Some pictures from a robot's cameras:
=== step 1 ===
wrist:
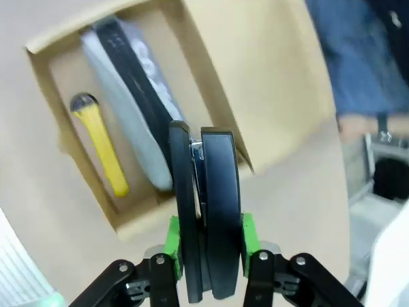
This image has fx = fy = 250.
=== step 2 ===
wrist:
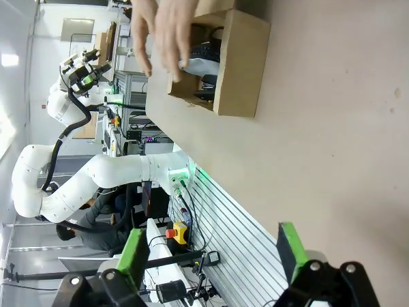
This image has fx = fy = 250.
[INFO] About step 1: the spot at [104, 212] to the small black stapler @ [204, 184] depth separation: 12.1 centimetres
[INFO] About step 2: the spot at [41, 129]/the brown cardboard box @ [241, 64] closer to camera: The brown cardboard box @ [241, 64]
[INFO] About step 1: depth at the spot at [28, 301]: 42.4 centimetres
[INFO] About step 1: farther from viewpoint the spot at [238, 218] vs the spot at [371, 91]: The spot at [371, 91]
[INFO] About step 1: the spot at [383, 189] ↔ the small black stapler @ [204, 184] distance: 169.2 centimetres
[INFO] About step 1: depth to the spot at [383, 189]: 132.5 centimetres
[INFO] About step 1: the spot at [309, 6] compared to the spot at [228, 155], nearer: The spot at [228, 155]
